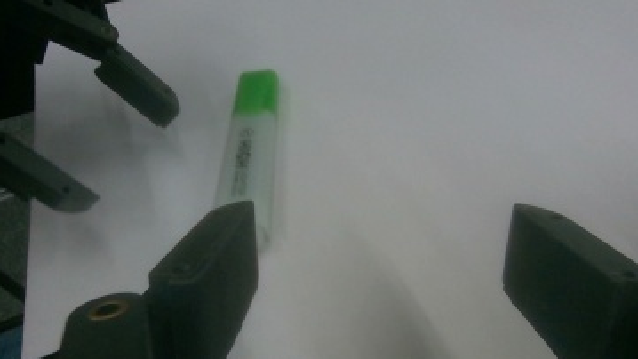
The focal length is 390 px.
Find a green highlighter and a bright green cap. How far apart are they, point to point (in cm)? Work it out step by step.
Green highlighter: at (247, 169), depth ≈ 19.3 cm
Bright green cap: at (256, 100), depth ≈ 21.8 cm
Offset in the image plane ≈ 4.1 cm
Depth offset = 21.8 - 19.3 = 2.5 cm
Total distance = √(offset in the image plane² + depth offset²) = √(4.1² + 2.5²) = 4.8 cm
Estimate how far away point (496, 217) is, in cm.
17.1
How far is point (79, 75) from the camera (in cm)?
26.3
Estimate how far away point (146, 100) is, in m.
0.196
